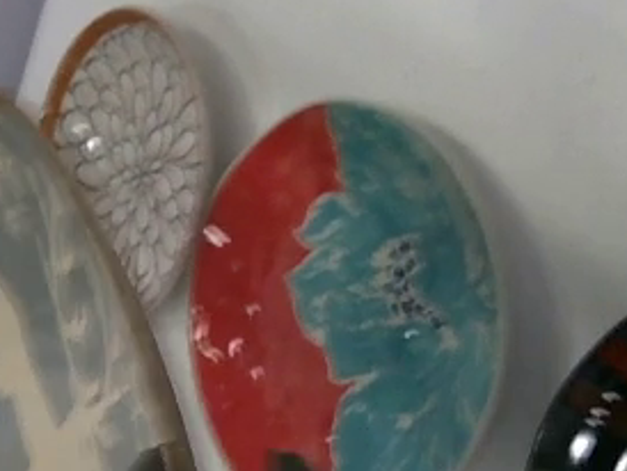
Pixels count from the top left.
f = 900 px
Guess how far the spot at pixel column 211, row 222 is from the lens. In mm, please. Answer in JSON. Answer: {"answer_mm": 511}
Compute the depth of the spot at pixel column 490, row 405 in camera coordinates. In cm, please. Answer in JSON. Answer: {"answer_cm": 36.8}
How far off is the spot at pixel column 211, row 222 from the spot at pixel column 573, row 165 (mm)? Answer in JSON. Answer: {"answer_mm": 213}
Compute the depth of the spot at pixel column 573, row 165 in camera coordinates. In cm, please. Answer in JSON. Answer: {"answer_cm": 37.3}
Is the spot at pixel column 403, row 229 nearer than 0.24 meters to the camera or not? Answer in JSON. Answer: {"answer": false}
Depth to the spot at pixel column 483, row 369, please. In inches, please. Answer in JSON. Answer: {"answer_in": 14.7}
